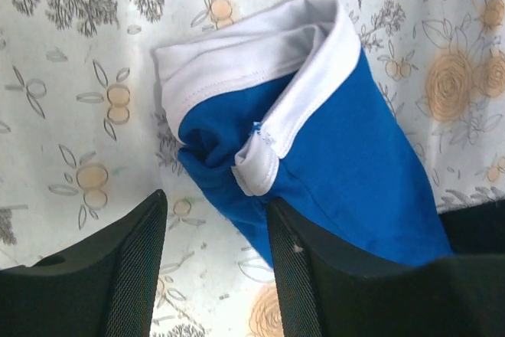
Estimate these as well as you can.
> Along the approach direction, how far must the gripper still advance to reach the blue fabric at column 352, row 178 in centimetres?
approx. 2.2 centimetres
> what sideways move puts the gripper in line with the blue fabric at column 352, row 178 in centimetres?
7.1 centimetres right
